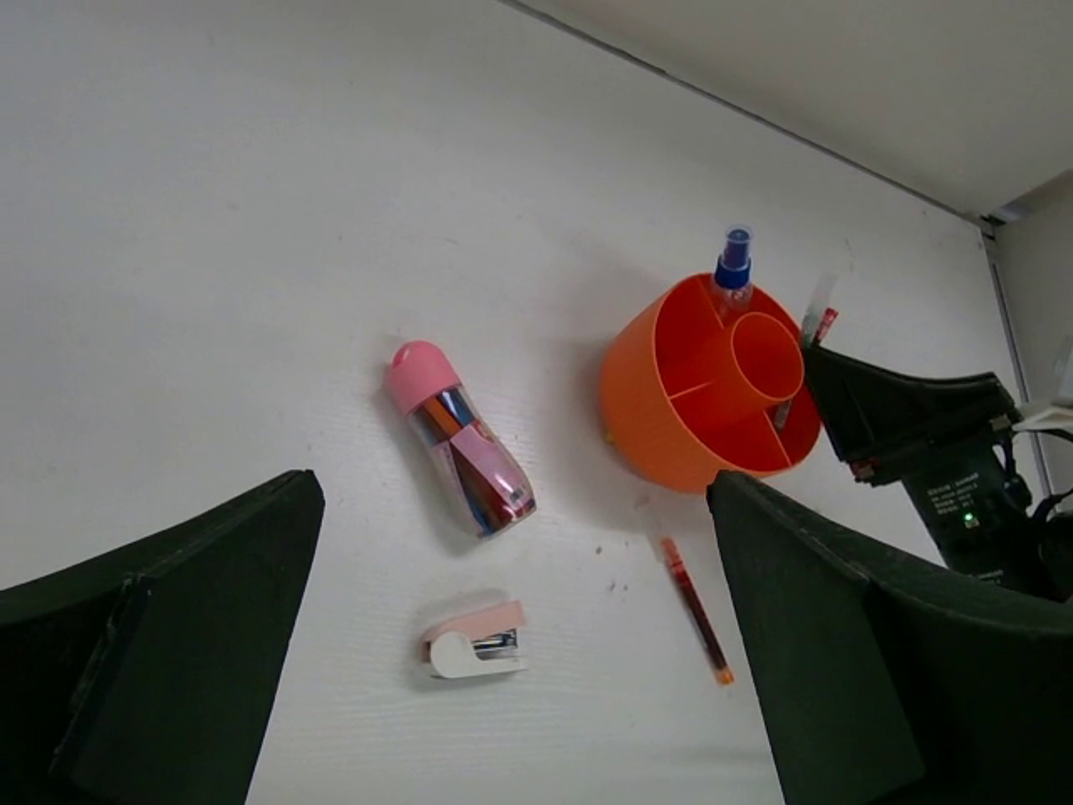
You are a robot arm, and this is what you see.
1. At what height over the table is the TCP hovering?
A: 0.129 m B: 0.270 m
B
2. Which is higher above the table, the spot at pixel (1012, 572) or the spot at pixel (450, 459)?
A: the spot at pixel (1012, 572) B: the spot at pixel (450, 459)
A
